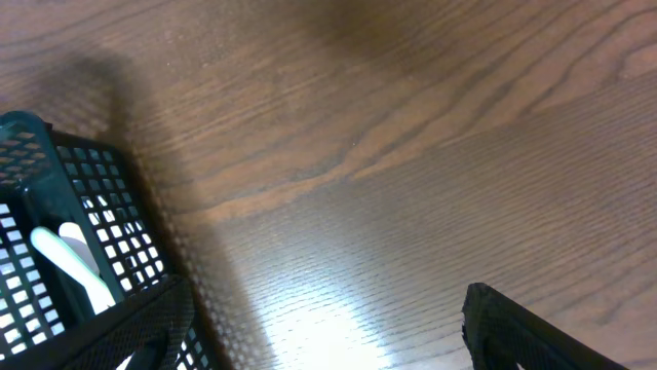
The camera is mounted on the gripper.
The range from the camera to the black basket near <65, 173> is 20.4 cm.
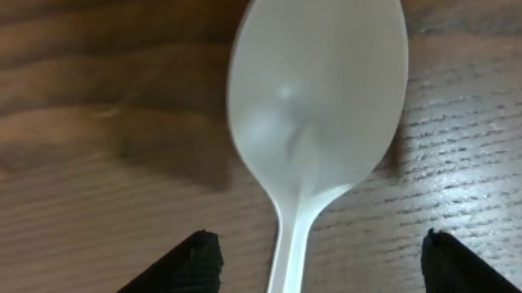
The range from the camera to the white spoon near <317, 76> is 9.3 cm.
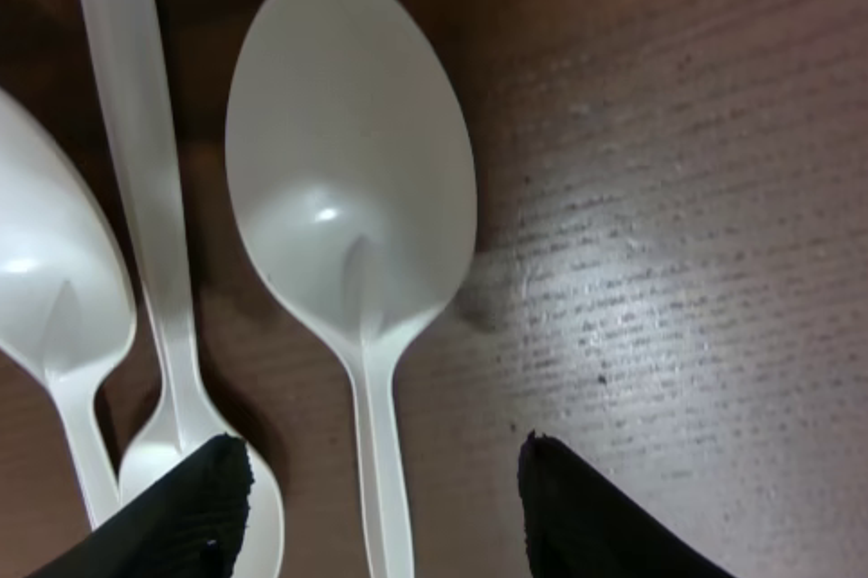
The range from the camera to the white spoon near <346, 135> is 8.7 cm.
